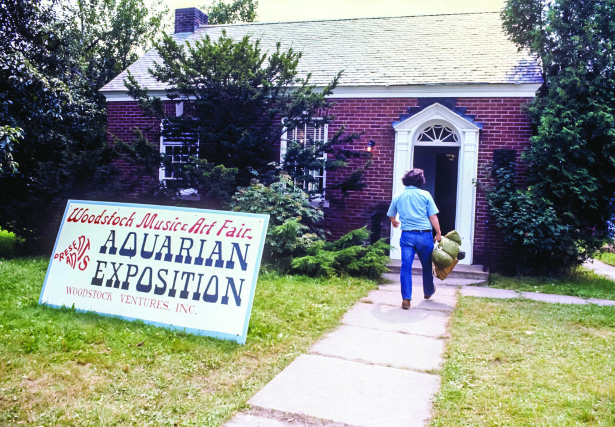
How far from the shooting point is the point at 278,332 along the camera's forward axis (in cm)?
484

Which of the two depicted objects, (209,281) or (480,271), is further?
(480,271)

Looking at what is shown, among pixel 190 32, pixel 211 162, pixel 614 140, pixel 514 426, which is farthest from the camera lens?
pixel 190 32

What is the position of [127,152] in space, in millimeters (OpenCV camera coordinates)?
(-3521, -1189, 10023)

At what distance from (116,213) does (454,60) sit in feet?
26.5

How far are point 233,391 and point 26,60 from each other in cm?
688

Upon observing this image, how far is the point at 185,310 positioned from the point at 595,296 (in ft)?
19.2

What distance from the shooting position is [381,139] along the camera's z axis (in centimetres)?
1045

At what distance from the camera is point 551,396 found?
3486mm

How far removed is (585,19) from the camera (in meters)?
8.52

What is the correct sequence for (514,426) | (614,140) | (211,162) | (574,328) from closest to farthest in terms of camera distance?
(514,426) → (574,328) → (614,140) → (211,162)

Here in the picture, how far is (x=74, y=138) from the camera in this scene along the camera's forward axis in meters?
11.8

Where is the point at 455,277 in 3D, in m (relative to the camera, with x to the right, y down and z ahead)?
(2.54, 1.10, 8.81)

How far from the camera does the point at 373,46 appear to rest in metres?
12.1

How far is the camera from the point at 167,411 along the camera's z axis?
3152 mm

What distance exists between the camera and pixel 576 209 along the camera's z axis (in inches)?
346

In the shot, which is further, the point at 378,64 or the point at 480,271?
the point at 378,64

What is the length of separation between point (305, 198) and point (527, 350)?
4.99 metres

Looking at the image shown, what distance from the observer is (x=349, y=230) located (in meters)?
10.8

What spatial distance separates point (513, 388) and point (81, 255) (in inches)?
166

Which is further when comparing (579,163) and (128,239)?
(579,163)

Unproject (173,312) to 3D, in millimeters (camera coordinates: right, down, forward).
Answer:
(-1214, 898, 4668)

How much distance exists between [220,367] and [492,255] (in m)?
7.22
